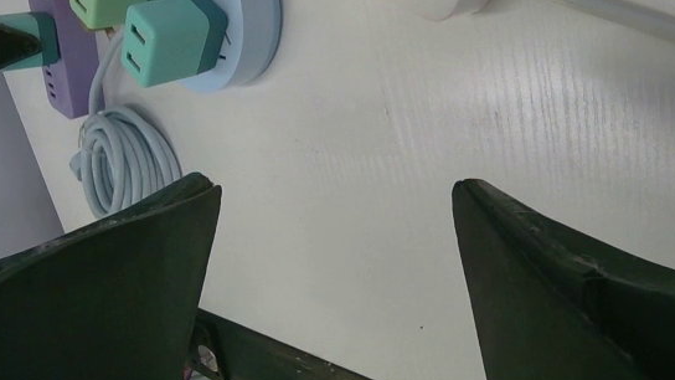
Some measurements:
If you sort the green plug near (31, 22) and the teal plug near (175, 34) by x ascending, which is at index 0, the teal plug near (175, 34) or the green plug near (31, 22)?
the green plug
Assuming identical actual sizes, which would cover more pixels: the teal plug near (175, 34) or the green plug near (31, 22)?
the teal plug
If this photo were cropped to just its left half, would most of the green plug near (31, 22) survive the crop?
yes
